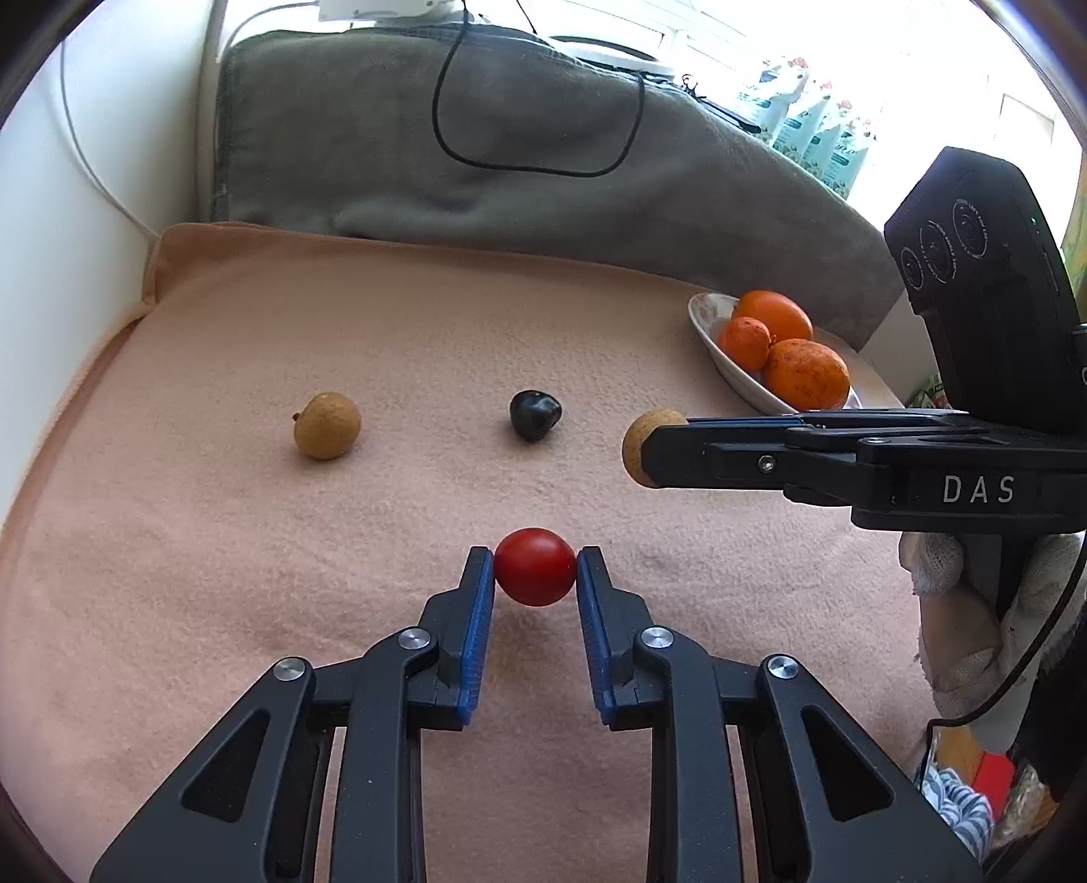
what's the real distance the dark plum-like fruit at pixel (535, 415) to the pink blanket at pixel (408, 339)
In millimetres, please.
95 millimetres.
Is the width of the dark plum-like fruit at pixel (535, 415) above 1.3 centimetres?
Yep.
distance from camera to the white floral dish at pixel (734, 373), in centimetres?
26 centimetres.
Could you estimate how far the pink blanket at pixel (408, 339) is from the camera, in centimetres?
23 centimetres.
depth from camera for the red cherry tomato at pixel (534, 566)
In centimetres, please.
12 centimetres.
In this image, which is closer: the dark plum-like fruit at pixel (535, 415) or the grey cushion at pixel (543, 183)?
The dark plum-like fruit.
